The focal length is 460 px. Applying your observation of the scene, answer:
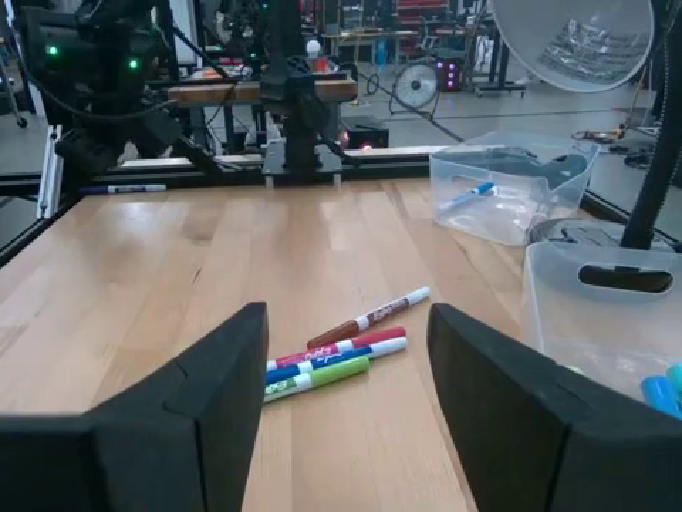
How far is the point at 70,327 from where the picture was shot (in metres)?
0.39

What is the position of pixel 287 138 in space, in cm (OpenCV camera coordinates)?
(-8.4, -18.3, 71.4)

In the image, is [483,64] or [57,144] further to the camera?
[483,64]

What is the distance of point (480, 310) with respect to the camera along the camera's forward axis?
0.42 metres

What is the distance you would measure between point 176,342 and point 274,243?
0.667 feet

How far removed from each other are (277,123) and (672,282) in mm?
531

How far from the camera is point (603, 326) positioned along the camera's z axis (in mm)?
388

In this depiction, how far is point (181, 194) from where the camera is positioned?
28.38 inches

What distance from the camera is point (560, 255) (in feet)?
1.46

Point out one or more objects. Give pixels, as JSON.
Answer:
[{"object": "clear tub", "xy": [645, 307]}]

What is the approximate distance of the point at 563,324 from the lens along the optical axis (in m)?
0.39

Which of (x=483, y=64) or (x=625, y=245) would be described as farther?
(x=483, y=64)

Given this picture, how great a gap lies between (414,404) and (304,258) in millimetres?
241

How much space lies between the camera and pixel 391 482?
26.2 centimetres

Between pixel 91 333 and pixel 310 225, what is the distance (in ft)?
0.98

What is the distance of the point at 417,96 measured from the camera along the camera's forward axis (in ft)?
12.66

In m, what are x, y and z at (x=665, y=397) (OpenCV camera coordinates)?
(0.195, 0.085, 0.292)

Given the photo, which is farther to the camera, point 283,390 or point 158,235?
point 158,235
